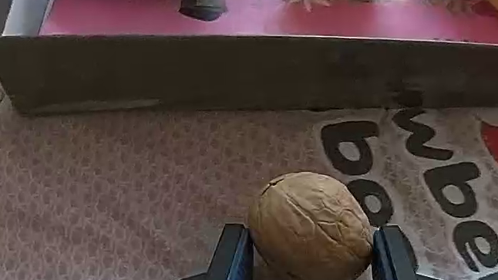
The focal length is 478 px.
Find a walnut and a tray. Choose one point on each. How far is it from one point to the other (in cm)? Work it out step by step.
Walnut: at (310, 240), depth ≈ 11.2 cm
Tray: at (324, 77), depth ≈ 15.7 cm
Gap in the image plane ≈ 4.3 cm
Depth gap = 15.7 - 11.2 = 4.5 cm
Straight-line distance = sqrt(gap in the image plane^2 + depth gap^2) = sqrt(4.3^2 + 4.5^2) = 6.2 cm
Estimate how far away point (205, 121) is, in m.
0.16
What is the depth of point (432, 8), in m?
0.21
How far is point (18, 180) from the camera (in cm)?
13.0
